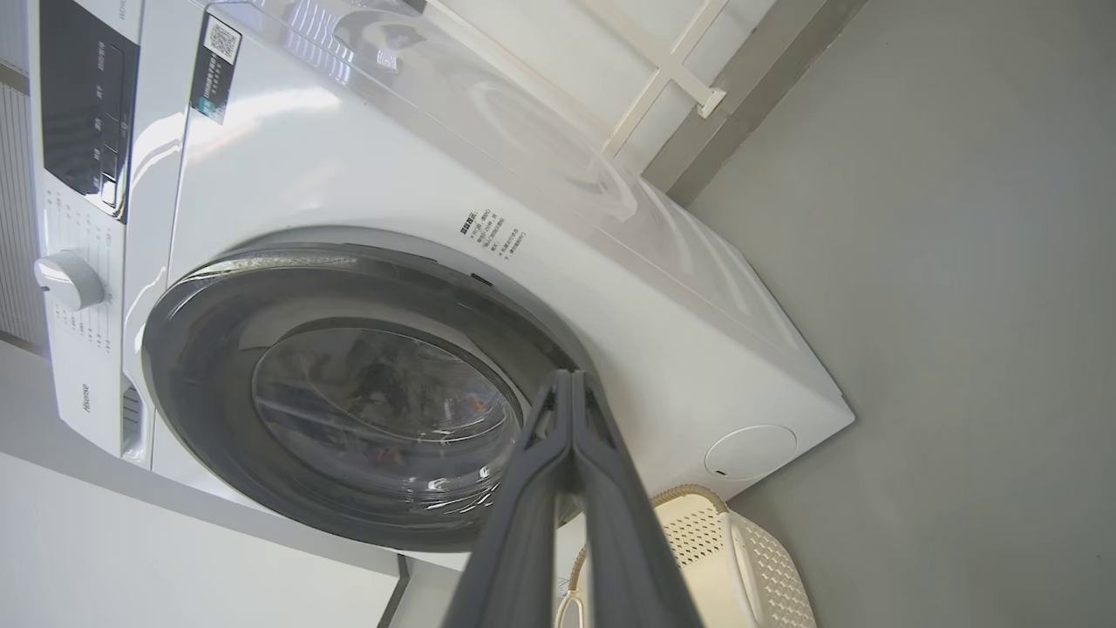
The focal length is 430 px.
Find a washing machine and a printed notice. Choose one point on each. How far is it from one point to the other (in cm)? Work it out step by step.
Washing machine: pixel (350, 245), depth ~ 31.1 cm
Printed notice: pixel (486, 228), depth ~ 33.0 cm
Offset in the image plane ~ 9.8 cm
Depth offset = 33.0 - 31.1 = 1.9 cm
Straight-line distance = sqrt(offset in the image plane**2 + depth offset**2) = sqrt(9.8**2 + 1.9**2) = 10.0 cm
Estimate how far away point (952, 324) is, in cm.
43.9
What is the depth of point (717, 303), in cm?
43.8
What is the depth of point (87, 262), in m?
0.35
